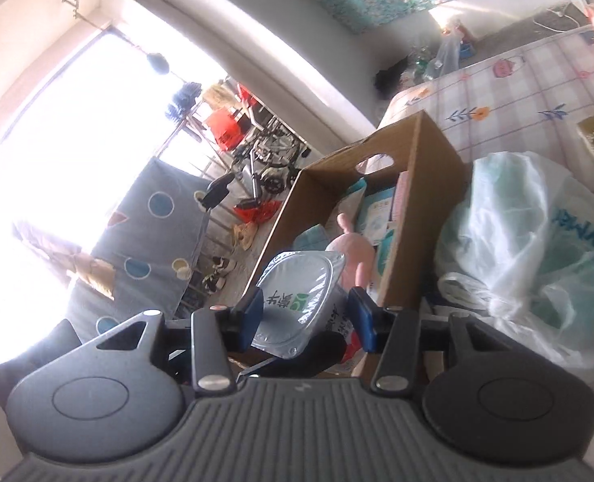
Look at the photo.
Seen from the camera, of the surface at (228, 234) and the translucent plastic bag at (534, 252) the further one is the surface at (228, 234).
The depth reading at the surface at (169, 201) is 8.1 ft.
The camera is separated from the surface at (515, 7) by 3.1 ft.
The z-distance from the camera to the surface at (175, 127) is 8.3 ft.
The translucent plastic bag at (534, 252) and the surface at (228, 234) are 8.7 ft apart.
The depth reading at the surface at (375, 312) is 0.3 ft.
